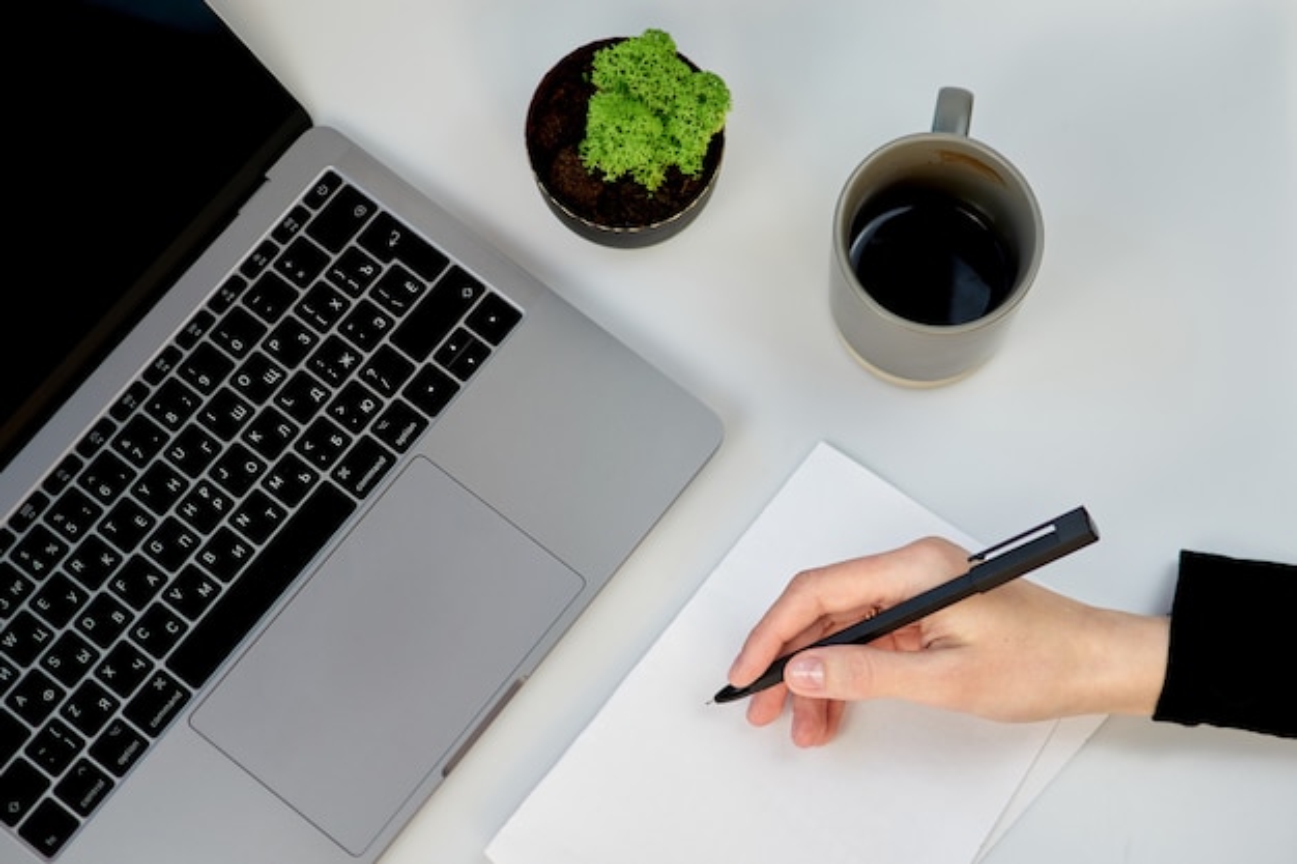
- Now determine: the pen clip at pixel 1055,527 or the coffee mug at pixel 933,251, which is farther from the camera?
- It would be the coffee mug.
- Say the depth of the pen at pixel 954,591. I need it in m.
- Depth: 0.698 m.
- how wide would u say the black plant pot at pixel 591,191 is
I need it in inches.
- I'd say 3.0 in.
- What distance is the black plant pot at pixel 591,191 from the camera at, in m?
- Its depth is about 0.815 m.
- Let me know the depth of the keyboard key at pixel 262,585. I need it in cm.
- I'd say 79.8 cm.
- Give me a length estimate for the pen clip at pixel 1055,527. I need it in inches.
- 1.5 in end to end.
